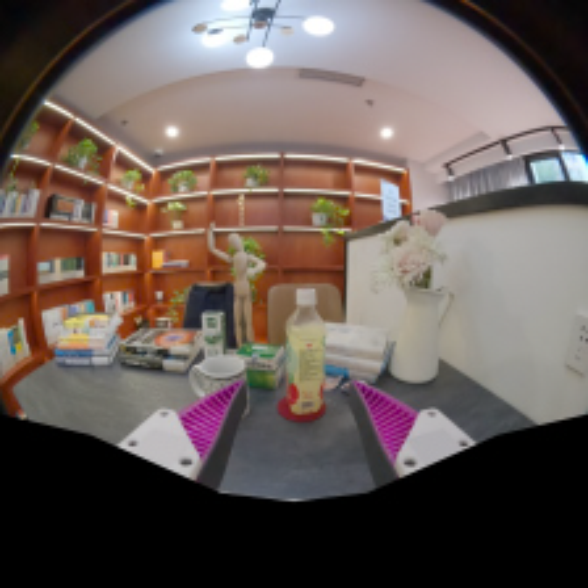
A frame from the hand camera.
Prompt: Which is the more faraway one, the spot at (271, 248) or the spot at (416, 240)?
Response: spot at (271, 248)

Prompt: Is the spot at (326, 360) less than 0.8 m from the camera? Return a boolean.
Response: true

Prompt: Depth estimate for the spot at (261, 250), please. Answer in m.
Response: 2.51

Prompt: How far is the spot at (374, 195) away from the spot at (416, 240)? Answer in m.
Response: 2.38

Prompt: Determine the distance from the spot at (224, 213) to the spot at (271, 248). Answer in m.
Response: 0.68

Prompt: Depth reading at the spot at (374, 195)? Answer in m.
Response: 2.43

